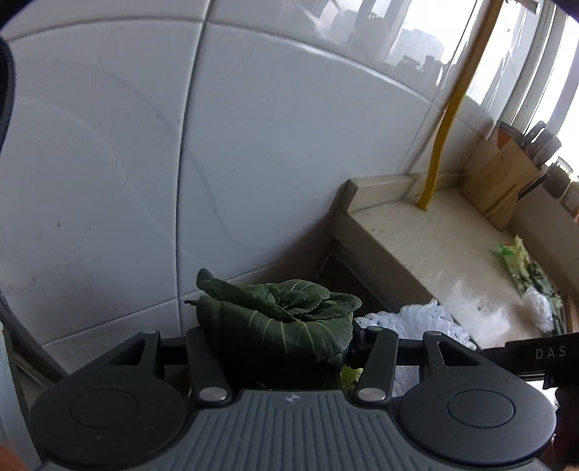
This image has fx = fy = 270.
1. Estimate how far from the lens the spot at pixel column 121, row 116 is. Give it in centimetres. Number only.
11.4
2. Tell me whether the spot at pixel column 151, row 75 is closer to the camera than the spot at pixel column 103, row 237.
yes
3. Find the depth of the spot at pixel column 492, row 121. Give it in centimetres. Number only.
55.2
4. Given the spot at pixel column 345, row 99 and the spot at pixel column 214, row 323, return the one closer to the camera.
spot at pixel column 214, row 323
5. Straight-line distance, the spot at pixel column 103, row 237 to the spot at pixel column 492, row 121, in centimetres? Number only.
89.2
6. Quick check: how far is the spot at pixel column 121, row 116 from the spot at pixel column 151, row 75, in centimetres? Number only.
2.8
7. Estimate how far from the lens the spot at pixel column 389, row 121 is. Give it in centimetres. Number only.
27.5
